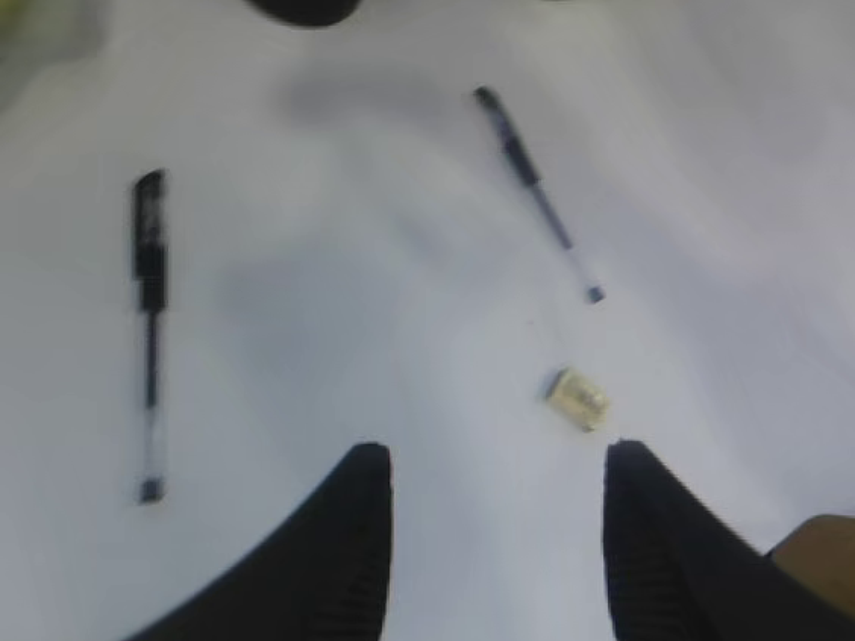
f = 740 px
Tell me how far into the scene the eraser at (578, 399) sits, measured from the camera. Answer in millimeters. 424 millimeters.
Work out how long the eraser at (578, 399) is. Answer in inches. 1.4 inches.
